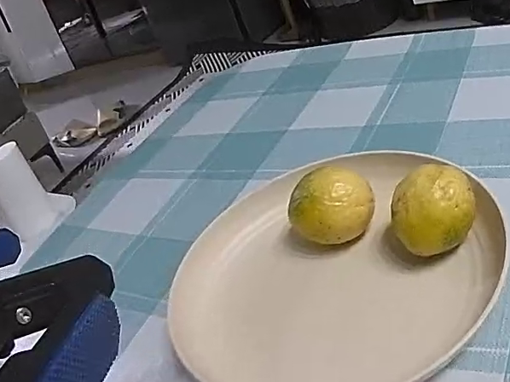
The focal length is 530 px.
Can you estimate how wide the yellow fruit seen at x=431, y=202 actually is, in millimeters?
44 mm.

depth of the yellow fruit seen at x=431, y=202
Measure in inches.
10.5 in.

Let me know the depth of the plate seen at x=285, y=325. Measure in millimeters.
280 mm.

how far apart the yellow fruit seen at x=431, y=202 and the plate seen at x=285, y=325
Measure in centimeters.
10.5 cm.

